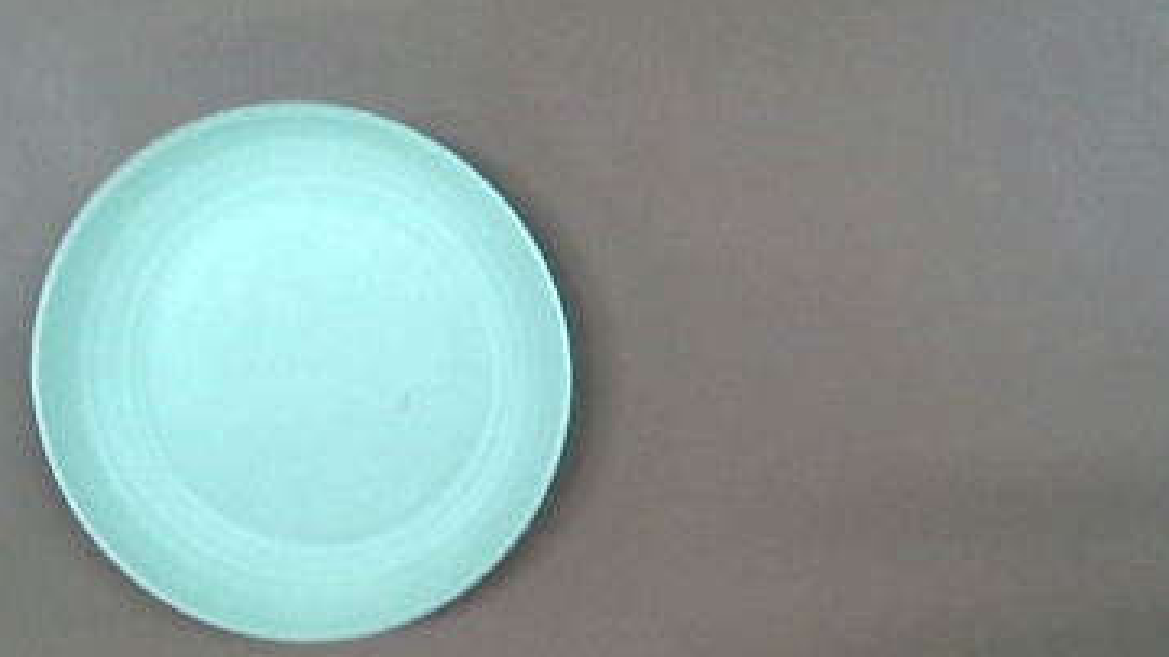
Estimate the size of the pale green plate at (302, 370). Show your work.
Actual span ≈ 22.8 cm
Opposite edges: (30, 373), (571, 373)
Apparent span = 571 - 30 = 541 px
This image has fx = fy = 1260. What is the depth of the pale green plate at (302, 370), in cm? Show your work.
Depth = focal length × actual span / apparent span = 1260 × 22.8 / 541 = 53.1 cm
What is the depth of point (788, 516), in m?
0.559
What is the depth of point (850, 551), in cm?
56.1
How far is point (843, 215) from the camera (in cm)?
54.8
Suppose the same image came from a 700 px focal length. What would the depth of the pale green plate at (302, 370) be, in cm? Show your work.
Depth = focal length × actual span / apparent span = 700 × 22.8 / 541 = 29.5 cm
